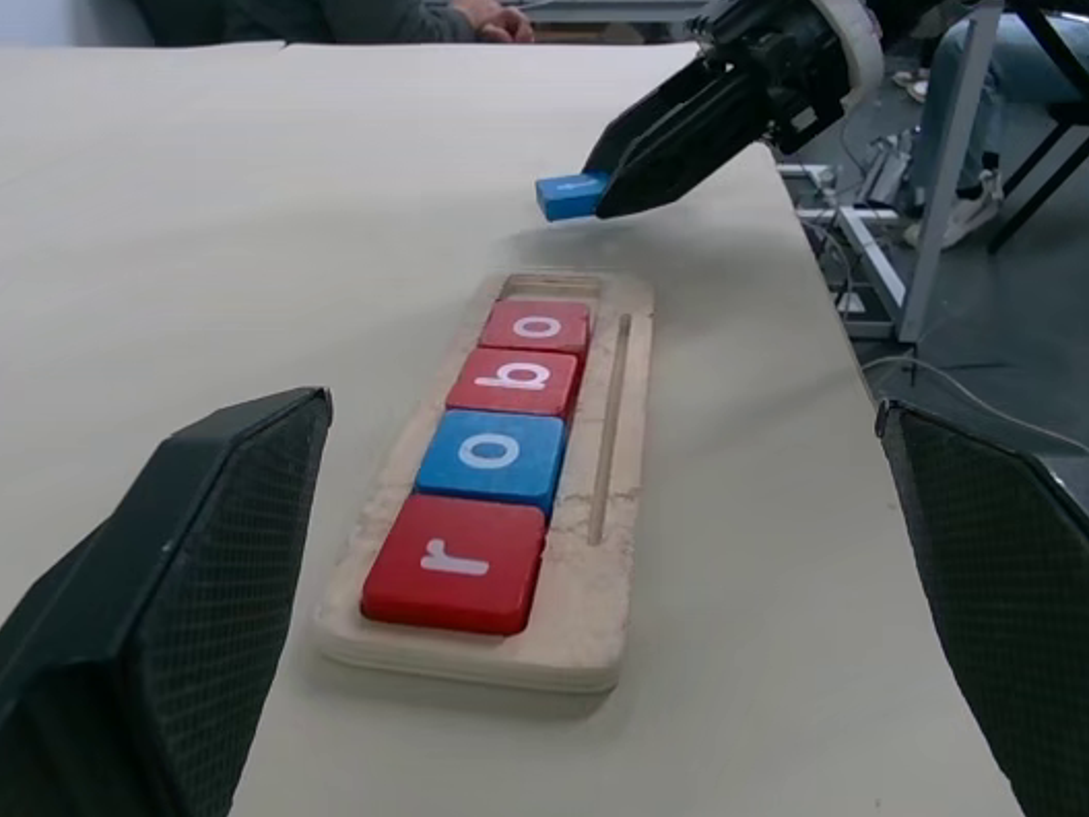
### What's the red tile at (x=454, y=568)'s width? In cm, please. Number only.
3.0

